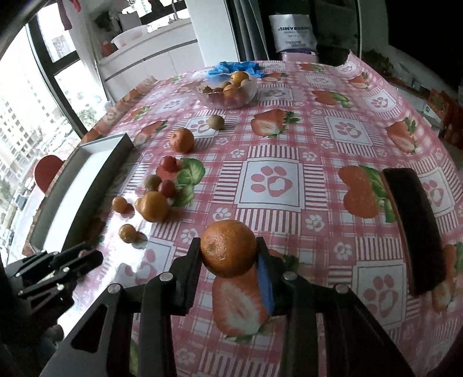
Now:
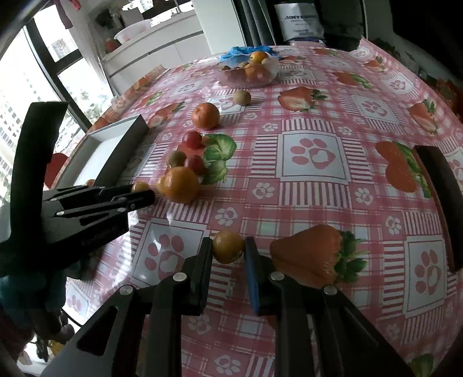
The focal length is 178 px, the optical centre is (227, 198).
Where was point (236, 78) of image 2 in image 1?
[214, 100]
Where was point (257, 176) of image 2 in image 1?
[218, 201]
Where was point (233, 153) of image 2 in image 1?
[201, 179]
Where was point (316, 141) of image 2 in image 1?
[277, 168]
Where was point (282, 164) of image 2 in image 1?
[241, 191]
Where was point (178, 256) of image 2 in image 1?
[151, 266]
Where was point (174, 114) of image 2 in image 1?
[157, 134]
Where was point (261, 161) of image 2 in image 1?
[224, 188]
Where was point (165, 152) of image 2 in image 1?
[146, 173]
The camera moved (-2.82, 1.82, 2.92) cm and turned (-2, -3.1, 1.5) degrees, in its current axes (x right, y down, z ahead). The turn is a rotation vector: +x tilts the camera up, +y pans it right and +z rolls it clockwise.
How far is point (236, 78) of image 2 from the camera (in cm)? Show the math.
Match in image 1: (214, 100)
Lens distortion: too large to triangulate
Estimated depth ≈ 25.4 cm
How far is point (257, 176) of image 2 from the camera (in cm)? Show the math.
Match in image 1: (218, 201)
Lens distortion: small
Corrected for the turn = (218, 201) rotated by (2, 3.1, -1.5) degrees = (228, 195)
Shift in x = 228 - 257 = -29 px
Pixels from centre = 228 - 227 = 1 px
Depth = (focal length * move right - pixels from centre * move ahead) / shift = (178 * (-2.82) - 1 * 2.92) / (-29) = (-501.96 - 2.92) / (-29) = -504.88 / (-29) = 17.4 cm
